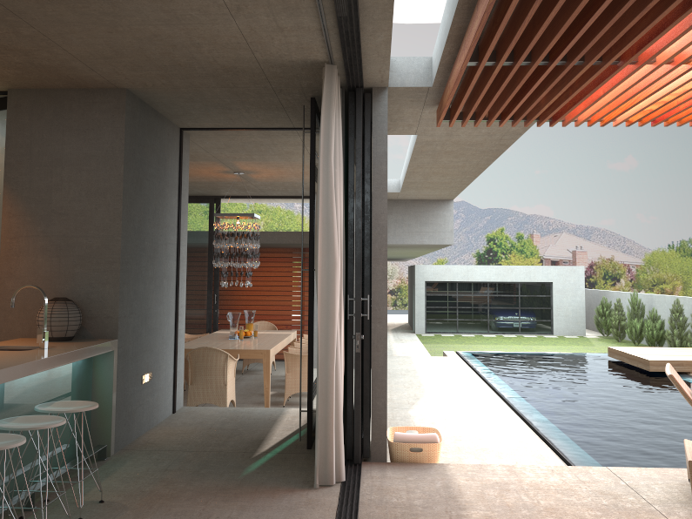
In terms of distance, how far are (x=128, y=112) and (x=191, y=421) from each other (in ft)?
10.0

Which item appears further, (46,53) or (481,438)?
(481,438)

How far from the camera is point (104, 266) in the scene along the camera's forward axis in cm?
623

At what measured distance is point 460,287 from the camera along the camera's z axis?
104ft

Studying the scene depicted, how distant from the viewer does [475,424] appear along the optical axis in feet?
30.3

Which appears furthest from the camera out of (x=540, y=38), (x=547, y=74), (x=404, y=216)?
(x=404, y=216)

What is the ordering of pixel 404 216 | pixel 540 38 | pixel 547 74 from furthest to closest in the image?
pixel 404 216, pixel 547 74, pixel 540 38

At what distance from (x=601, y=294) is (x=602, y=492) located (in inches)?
1127

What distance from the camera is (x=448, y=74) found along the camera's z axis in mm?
5760

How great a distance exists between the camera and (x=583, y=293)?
1228 inches

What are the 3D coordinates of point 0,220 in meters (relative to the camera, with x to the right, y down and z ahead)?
(-2.96, -0.33, 6.54)

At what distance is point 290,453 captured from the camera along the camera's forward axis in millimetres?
6301

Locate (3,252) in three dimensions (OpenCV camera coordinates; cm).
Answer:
(-280, -5, 626)

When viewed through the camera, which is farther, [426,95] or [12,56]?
[426,95]

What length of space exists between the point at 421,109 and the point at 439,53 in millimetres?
1557

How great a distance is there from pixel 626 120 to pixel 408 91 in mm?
1892

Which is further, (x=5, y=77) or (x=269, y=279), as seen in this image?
(x=269, y=279)

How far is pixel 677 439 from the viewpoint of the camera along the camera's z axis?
28.1 ft

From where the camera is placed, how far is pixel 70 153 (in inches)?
246

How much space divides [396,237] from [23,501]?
38.5 feet

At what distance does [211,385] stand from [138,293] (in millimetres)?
2728

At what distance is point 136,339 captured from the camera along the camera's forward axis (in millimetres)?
6694

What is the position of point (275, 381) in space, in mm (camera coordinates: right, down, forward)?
(-1120, 1932, 12378)
